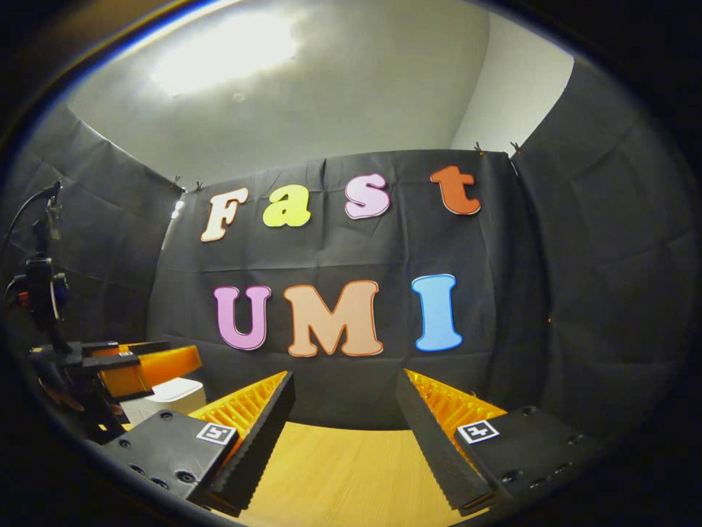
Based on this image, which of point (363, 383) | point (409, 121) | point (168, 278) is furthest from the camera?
point (409, 121)

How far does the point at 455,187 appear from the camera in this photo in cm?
94.1

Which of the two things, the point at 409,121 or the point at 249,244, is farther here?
the point at 409,121

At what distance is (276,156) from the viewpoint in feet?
7.25

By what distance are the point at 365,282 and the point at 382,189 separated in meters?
0.47

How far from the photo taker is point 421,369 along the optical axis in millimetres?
726

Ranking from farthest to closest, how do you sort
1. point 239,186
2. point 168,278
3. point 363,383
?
point 239,186 > point 168,278 > point 363,383

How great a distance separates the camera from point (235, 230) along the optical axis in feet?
3.37

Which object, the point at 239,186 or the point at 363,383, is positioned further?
the point at 239,186

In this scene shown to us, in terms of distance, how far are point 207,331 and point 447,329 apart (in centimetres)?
95.5

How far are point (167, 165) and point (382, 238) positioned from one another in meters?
2.63

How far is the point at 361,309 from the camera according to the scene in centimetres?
83.6

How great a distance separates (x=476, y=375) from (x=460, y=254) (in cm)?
50.4

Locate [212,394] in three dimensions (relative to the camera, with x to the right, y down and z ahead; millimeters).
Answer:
(-612, 633, 774)

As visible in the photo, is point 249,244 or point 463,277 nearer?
point 463,277

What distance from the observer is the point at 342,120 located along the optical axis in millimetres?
1838

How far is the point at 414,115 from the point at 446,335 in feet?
6.91

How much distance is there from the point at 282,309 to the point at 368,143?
2.08 metres

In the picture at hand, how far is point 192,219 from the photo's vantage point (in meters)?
1.05

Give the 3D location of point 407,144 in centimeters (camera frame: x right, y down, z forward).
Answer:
(58.3, -140.2, 216.8)

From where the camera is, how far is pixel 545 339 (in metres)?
0.66

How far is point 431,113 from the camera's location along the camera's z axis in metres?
1.72

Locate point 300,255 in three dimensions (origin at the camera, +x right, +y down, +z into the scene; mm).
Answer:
(-197, -38, 942)
